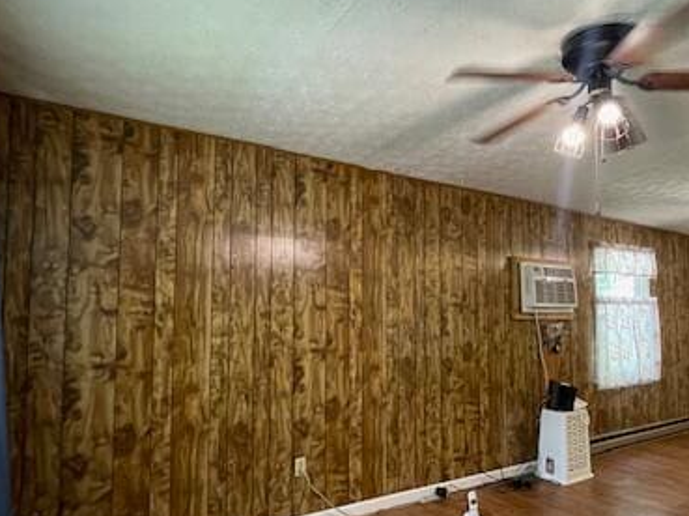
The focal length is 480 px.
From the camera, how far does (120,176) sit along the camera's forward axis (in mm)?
2685

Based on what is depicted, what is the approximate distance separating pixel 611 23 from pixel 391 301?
2141 millimetres

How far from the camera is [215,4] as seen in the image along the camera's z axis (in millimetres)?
1750

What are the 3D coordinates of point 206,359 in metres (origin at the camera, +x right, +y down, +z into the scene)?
(-0.75, 0.58, 2.73)

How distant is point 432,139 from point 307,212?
35.5 inches

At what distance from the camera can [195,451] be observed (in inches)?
104

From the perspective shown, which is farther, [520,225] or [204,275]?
[520,225]

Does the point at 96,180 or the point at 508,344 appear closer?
the point at 96,180

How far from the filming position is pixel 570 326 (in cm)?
430

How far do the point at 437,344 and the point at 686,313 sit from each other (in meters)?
3.82

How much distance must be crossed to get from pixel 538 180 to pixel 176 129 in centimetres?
251

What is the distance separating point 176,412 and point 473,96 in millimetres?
2209

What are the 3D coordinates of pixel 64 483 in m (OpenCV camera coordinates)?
(-1.32, 1.09, 2.37)

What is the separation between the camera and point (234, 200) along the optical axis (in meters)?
2.93

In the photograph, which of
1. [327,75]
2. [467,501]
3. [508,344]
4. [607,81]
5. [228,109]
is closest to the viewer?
[607,81]

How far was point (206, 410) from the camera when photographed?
269cm

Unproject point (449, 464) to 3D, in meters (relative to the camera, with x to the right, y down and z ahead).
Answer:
(0.80, 1.56, 3.43)

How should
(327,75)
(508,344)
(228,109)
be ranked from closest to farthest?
(327,75) → (228,109) → (508,344)

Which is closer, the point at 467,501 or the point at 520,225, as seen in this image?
the point at 467,501

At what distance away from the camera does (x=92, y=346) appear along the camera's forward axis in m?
2.50

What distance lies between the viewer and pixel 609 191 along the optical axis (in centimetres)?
377

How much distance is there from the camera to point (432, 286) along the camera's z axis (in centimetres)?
358

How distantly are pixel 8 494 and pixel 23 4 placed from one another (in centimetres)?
179
